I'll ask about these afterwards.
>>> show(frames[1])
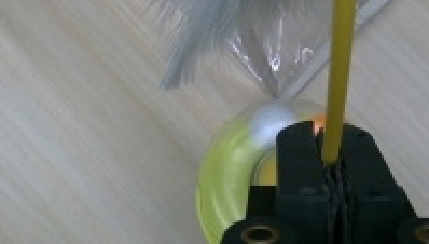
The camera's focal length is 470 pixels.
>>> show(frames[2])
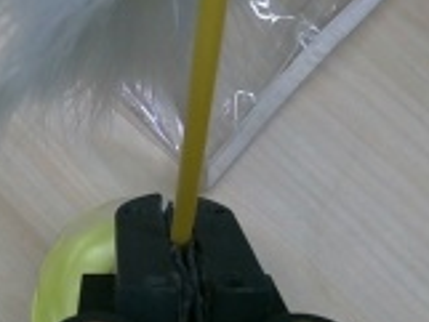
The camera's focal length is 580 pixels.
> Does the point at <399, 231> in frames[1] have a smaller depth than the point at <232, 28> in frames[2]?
yes
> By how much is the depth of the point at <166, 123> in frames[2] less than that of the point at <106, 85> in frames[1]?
7.8 cm
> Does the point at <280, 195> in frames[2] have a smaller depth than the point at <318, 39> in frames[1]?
yes
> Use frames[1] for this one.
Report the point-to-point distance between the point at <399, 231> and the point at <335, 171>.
2.5 cm
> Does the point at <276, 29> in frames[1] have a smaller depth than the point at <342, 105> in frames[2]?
no
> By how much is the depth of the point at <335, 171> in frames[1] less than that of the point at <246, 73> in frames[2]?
21.4 cm
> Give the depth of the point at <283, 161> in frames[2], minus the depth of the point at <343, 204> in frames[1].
22.1 cm
